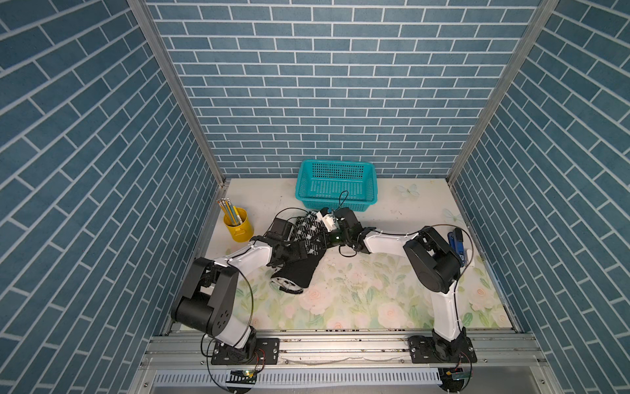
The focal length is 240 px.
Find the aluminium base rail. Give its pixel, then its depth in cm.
(300, 350), 76.6 cm
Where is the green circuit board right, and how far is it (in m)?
(456, 375), 0.717 m
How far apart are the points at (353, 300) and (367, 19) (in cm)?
91.9
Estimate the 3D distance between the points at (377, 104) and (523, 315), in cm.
91.5
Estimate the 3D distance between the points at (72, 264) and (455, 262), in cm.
86.0
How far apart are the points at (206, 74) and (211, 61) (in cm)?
5.5
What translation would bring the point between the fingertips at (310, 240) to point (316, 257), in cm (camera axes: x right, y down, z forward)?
2.5, 6.4, -1.4
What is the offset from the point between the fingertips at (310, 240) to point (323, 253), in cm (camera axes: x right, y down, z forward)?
4.8, 5.2, -0.2
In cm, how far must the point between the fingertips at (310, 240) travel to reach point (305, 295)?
19.9
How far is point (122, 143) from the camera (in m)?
0.669
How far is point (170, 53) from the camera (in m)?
0.819
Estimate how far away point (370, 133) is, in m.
1.066
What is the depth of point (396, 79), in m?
0.885
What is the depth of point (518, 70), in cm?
83.6
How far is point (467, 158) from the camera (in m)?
1.138
